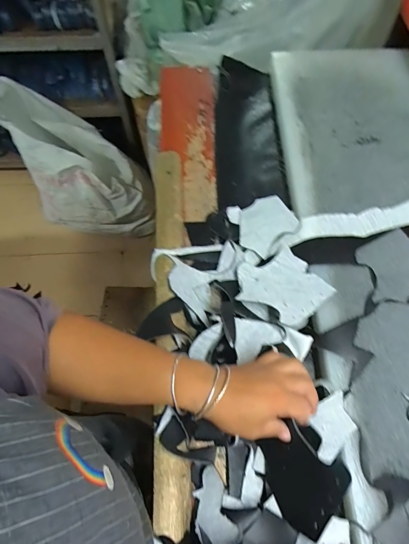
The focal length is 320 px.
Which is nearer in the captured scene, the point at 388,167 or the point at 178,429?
the point at 178,429

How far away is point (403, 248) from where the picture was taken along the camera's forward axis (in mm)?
510

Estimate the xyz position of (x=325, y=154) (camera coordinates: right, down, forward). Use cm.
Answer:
(22.0, -20.5, 60.6)

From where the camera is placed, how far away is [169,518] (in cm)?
32.4

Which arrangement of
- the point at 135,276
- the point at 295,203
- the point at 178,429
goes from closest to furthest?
1. the point at 178,429
2. the point at 295,203
3. the point at 135,276

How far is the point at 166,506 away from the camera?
0.328 metres

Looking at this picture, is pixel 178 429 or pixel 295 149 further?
pixel 295 149

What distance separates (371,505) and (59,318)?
0.406 m

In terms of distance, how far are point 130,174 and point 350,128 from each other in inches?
46.08

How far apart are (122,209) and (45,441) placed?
4.850ft

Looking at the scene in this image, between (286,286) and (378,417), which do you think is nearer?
(378,417)

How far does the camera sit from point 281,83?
722 millimetres

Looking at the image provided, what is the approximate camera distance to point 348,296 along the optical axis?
46.8 cm

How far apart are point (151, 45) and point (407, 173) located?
1151 millimetres

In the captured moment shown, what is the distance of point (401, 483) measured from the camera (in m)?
0.333

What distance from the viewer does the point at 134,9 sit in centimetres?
137.7

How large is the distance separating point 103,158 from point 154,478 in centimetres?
152.6

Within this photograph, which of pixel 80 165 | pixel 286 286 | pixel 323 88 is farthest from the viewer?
pixel 80 165

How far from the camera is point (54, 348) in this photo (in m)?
0.316

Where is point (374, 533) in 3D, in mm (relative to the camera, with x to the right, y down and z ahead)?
(192, 295, 320)

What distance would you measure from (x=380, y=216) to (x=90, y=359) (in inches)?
19.50

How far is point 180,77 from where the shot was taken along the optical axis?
0.774m

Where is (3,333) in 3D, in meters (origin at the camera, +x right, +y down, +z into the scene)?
(-0.170, 0.055, 0.277)
